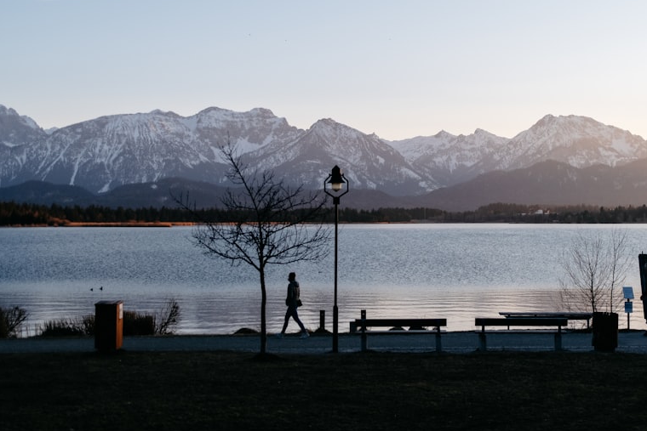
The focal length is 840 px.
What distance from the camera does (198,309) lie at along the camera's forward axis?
4419 cm

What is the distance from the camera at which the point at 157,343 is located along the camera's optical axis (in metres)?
23.1

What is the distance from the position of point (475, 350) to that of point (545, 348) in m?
2.18

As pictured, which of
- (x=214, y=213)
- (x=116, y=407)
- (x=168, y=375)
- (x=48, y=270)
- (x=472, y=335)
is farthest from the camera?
(x=48, y=270)

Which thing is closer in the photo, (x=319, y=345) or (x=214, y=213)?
(x=319, y=345)

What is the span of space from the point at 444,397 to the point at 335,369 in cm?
321

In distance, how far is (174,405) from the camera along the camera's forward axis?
1361cm

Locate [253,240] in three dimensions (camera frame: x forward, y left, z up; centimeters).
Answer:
(2004, 167, -59)

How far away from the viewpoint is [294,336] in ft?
85.6

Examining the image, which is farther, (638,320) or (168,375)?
(638,320)

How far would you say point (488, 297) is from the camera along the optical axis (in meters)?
49.8

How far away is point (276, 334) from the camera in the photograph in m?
27.4

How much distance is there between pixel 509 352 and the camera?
20.2 m

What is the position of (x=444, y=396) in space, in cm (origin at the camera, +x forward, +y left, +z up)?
(1461, -211, -315)

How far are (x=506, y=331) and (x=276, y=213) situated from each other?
7.31m

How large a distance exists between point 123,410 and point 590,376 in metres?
9.06

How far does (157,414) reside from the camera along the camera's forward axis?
42.9 feet

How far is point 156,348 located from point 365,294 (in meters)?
31.1

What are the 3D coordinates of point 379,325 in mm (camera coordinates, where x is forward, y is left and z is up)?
(22487, -1490, -2933)

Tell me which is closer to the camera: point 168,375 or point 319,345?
point 168,375

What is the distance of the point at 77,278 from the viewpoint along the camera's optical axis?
67399 millimetres

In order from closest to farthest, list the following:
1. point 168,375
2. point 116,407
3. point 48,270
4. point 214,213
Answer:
point 116,407, point 168,375, point 214,213, point 48,270

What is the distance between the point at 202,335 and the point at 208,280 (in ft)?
128
